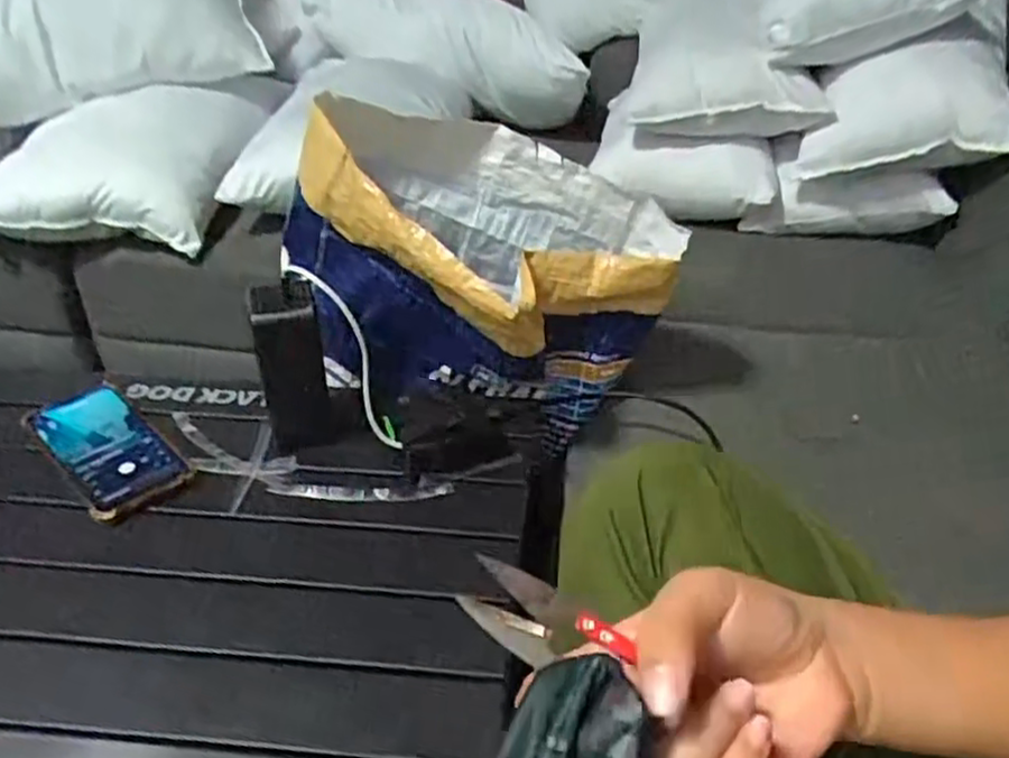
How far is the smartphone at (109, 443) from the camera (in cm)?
64.8
